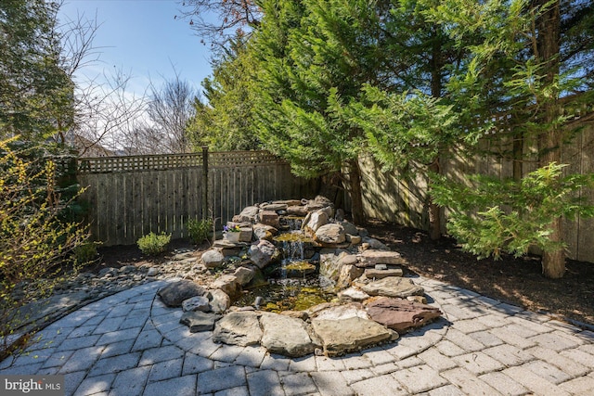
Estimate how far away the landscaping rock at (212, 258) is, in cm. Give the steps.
Edge pixels: (200, 258), (224, 258)
Real size ~ 33.2 cm
Size in the image = 224 - 200 = 24 px
Focal length ~ 300 px
Depth = focal length * real size / size in the image = 300 * 33.2 / 24 = 415.0 cm
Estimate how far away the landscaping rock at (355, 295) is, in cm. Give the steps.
Edge pixels: (339, 292), (369, 297)
Real size ~ 34.0 cm
Size in the image = sqrt((369 - 339)**2 + (297 - 292)**2) = 30 px
Depth = focal length * real size / size in the image = 300 * 34.0 / 30 = 340.0 cm
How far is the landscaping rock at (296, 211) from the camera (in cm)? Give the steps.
Edge pixels: (286, 210), (307, 211)
Real size ~ 38.7 cm
Size in the image = sqrt((307 - 286)**2 + (211 - 210)**2) = 21 px
Depth = focal length * real size / size in the image = 300 * 38.7 / 21 = 552.9 cm
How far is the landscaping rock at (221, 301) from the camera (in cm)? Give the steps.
Edge pixels: (220, 289), (220, 314)
Real size ~ 25.7 cm
Size in the image = 314 - 289 = 25 px
Depth = focal length * real size / size in the image = 300 * 25.7 / 25 = 308.4 cm
